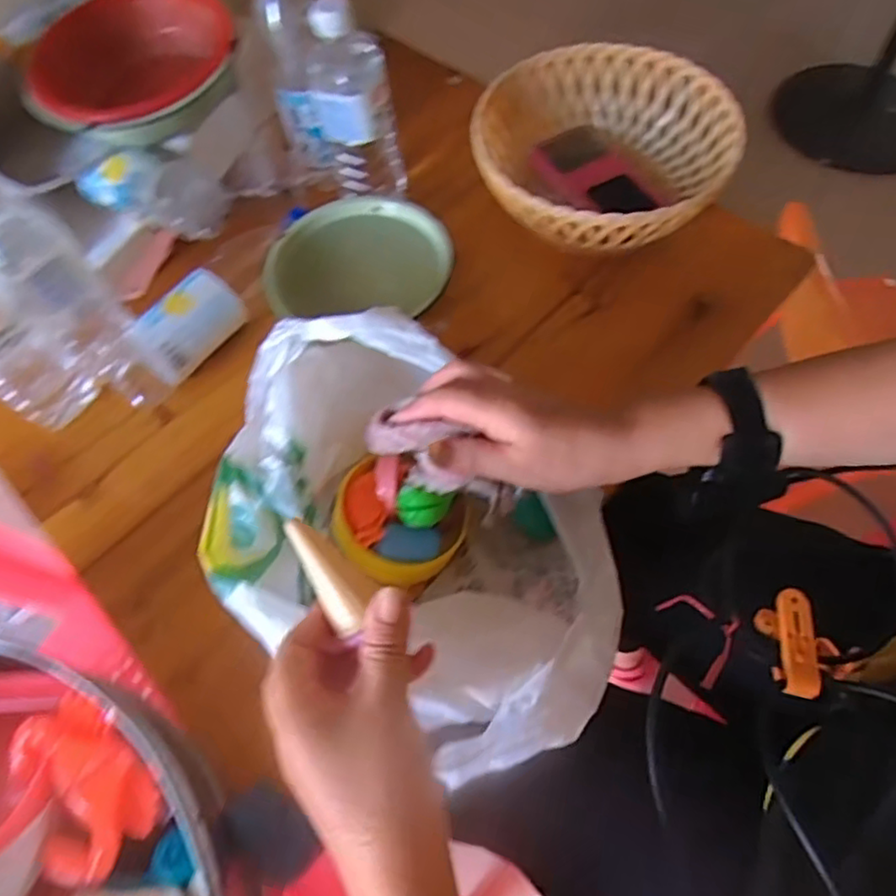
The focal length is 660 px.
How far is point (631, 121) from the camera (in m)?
0.623
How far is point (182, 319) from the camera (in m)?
0.580
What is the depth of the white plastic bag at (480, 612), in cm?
45.3
